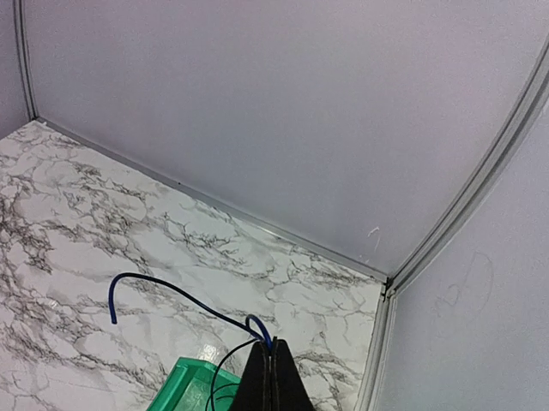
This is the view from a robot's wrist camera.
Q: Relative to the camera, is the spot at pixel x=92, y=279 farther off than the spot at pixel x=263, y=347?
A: yes
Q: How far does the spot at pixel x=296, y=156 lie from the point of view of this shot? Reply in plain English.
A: From the viewpoint of this photo, the spot at pixel x=296, y=156 is 0.518 metres away.
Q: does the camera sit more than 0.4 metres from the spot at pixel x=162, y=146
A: yes
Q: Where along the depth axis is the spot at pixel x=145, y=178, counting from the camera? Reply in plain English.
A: Relative to the camera, the spot at pixel x=145, y=178 sits at a depth of 0.646 metres.
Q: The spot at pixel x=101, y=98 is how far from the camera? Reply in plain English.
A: The spot at pixel x=101, y=98 lies at roughly 0.611 metres from the camera.
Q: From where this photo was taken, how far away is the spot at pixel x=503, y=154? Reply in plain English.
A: The camera sees the spot at pixel x=503, y=154 at a depth of 0.342 metres.
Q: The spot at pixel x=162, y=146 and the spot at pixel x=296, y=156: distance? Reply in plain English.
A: The actual distance between the spot at pixel x=162, y=146 and the spot at pixel x=296, y=156 is close to 0.308 metres.
